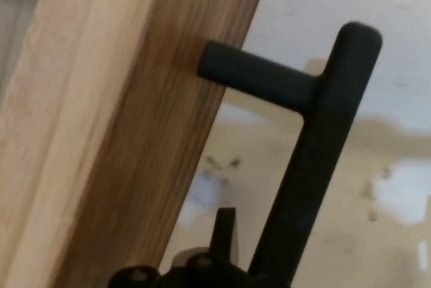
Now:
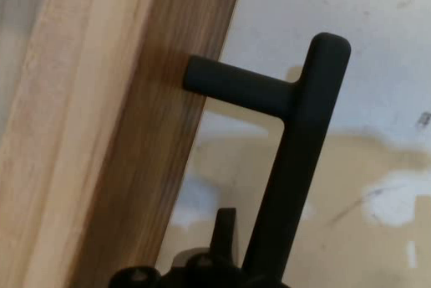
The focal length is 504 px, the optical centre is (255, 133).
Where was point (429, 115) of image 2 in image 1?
out of view
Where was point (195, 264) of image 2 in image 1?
on the gripper
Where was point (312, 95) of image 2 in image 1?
moved
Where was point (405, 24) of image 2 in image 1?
out of view
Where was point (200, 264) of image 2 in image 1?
on the gripper
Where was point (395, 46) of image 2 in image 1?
out of view
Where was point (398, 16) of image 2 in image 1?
out of view
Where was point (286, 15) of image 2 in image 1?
out of view
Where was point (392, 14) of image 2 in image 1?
out of view
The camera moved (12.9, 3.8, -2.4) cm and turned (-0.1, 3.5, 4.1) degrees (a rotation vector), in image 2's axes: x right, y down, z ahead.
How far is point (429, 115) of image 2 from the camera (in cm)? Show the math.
Same point in image 1: out of view, so can't triangulate
Estimated depth ≈ 24.2 cm
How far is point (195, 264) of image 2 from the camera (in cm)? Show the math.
Same point in image 1: it moves with the camera, so can't triangulate
Estimated depth ≈ 12.7 cm
